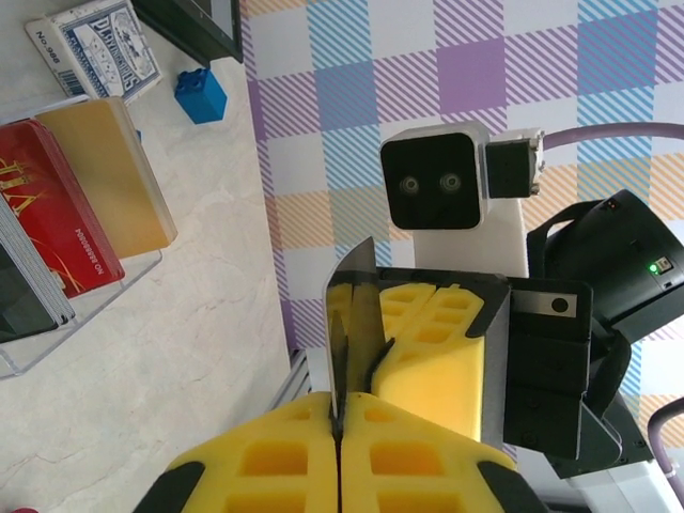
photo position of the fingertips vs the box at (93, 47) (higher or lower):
Lower.
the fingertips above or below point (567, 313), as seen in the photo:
Below.
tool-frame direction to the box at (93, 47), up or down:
Up.
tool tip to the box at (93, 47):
30.4 centimeters.
